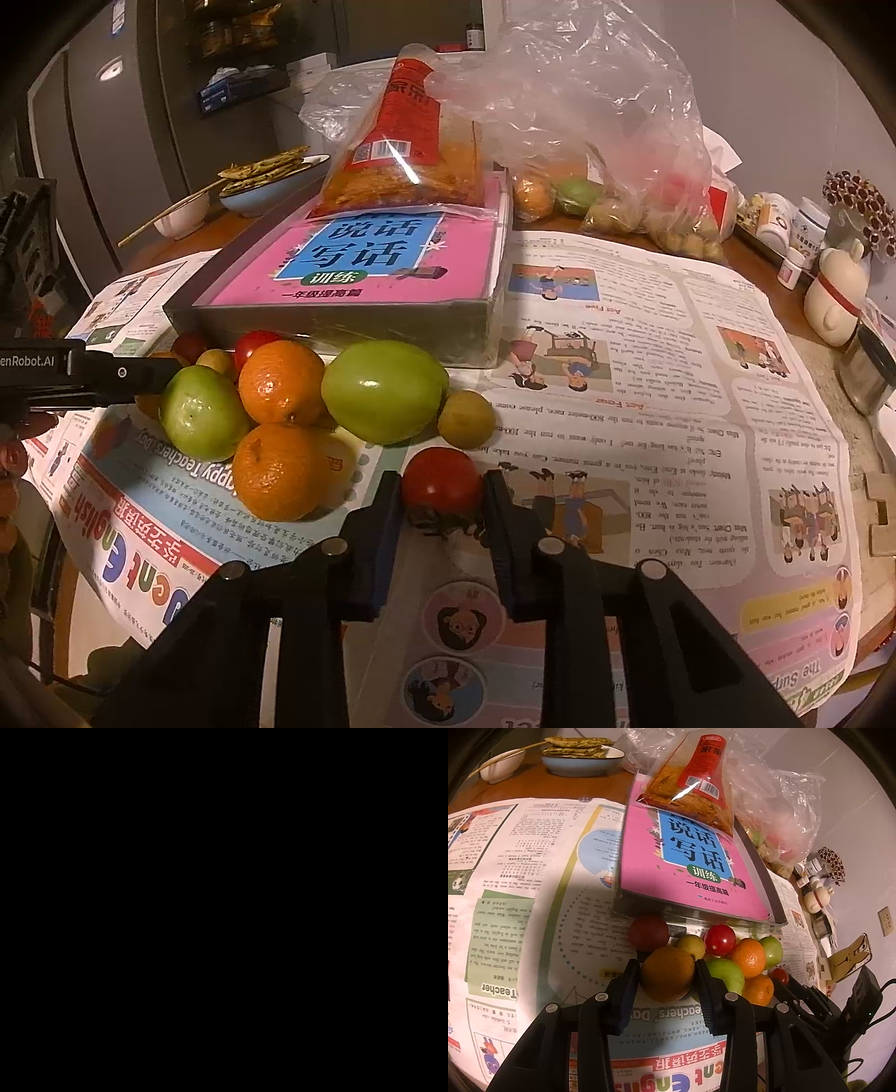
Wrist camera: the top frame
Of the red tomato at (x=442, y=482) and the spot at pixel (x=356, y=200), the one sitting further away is the spot at pixel (x=356, y=200).
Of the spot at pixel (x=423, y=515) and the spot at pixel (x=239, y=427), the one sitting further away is the spot at pixel (x=239, y=427).
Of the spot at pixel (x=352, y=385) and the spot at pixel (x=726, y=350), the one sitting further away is the spot at pixel (x=726, y=350).
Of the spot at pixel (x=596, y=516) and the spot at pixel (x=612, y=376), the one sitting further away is the spot at pixel (x=612, y=376).
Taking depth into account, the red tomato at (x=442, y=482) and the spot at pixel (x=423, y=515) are 13 millimetres apart.
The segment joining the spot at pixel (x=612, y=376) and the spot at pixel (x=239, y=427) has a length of 182 millimetres.
